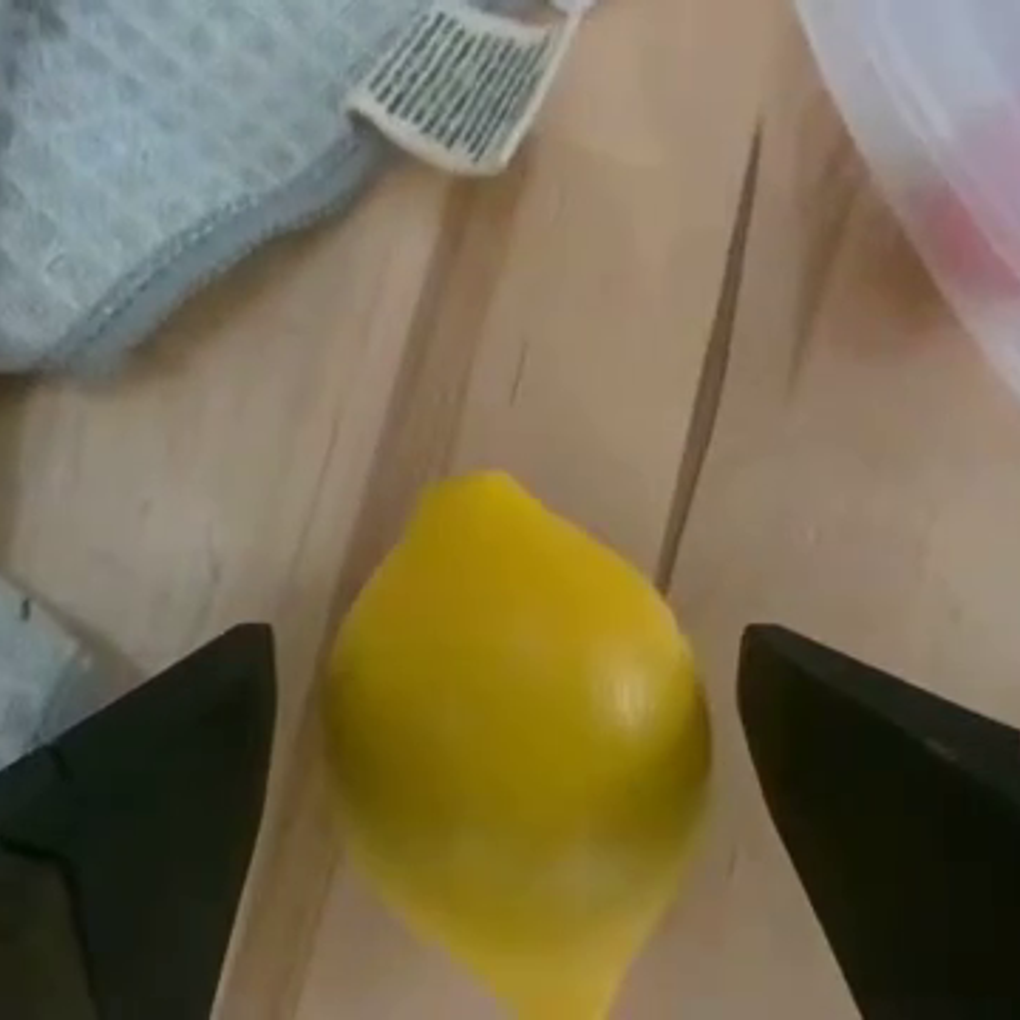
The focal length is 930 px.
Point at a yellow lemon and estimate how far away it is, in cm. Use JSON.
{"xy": [514, 743], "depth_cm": 9.2}
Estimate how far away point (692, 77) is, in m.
0.145
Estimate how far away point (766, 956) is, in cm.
12.9
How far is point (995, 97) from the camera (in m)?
0.109
